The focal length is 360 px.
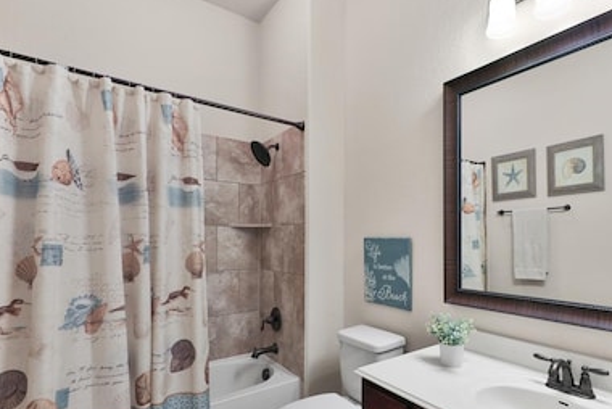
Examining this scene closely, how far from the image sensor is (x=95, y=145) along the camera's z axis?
196cm

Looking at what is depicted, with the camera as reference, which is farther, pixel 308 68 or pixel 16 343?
pixel 308 68

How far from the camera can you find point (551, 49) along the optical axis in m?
1.27

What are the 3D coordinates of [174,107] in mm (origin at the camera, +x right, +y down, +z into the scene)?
(-641, -481, 2169)

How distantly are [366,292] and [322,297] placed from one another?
0.96ft

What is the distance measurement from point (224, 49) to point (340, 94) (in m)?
1.00

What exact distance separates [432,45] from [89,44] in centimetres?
201

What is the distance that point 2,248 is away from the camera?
169cm

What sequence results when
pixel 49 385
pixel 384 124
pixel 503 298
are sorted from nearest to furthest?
pixel 503 298
pixel 49 385
pixel 384 124

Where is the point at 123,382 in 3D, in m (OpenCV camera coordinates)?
(-0.81, 0.84, 1.77)

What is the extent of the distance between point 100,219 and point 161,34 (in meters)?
1.47

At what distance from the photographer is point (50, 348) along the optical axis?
165cm

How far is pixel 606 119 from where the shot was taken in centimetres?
109

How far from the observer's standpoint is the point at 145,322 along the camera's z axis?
73.8 inches

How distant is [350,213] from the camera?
231cm

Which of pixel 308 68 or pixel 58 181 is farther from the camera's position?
pixel 308 68

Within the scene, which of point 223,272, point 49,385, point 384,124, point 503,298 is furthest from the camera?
point 223,272

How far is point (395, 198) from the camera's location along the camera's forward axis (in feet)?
6.40

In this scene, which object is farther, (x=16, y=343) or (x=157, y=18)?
(x=157, y=18)

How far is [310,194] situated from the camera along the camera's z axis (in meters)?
2.27

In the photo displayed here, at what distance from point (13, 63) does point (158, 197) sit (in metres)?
0.73

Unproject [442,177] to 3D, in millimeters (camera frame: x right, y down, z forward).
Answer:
(666, -120, 1667)

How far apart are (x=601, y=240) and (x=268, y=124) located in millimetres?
2224
